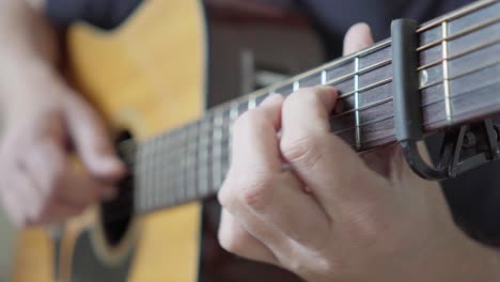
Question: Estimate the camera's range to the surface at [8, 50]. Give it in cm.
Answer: 97cm

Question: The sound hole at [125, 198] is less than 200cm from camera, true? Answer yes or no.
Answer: yes

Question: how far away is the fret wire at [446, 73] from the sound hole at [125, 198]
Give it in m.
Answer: 0.41m

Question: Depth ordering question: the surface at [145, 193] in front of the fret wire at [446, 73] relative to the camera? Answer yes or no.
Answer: no

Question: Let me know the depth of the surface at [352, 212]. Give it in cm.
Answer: 49cm

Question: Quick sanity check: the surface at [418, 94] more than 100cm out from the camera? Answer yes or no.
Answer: no

